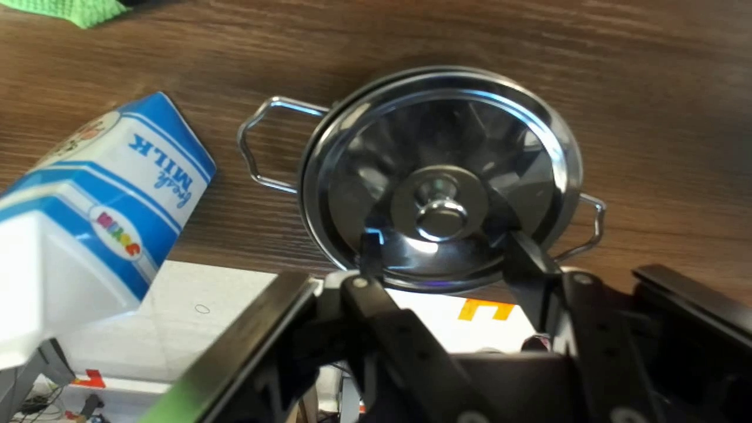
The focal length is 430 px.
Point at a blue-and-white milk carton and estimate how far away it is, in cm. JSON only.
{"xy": [141, 171], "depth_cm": 14.4}
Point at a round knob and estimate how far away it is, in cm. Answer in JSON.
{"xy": [441, 219], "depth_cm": 17.3}
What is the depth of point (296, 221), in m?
0.220
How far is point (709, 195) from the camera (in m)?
0.203
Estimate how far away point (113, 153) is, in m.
0.138
